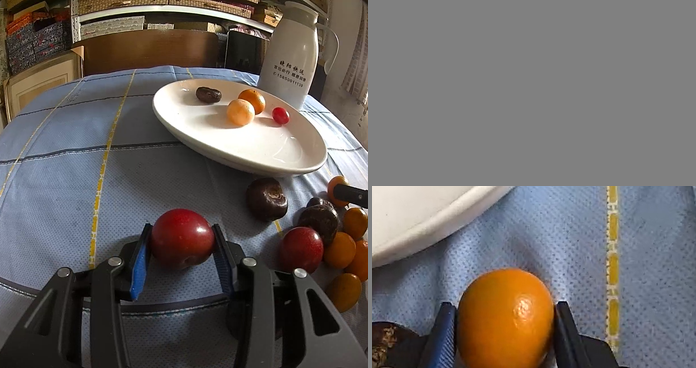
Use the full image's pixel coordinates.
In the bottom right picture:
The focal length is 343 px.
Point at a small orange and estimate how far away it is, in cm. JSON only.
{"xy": [504, 324], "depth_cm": 10.5}
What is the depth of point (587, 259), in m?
0.139
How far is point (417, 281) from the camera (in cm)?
17.3
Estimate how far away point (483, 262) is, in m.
0.162
